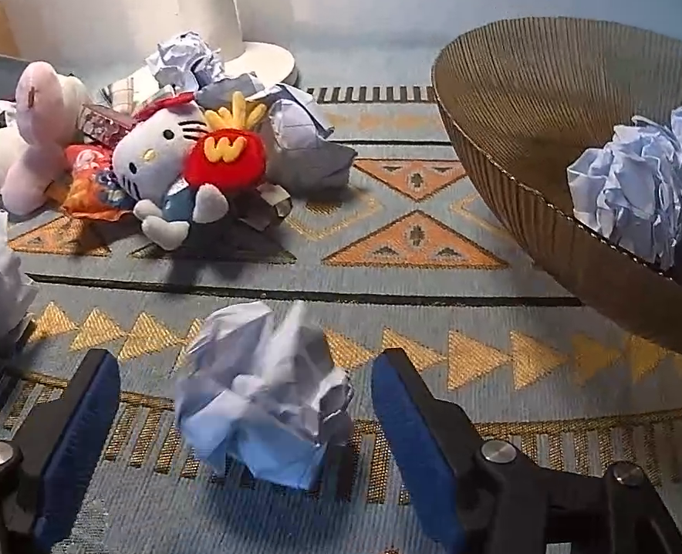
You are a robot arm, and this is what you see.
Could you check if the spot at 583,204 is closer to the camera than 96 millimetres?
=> no
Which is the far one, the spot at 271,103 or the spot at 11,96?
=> spot at 11,96
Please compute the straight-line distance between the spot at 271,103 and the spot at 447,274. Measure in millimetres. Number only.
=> 119
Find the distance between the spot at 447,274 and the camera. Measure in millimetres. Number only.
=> 203
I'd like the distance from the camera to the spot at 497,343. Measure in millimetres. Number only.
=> 177
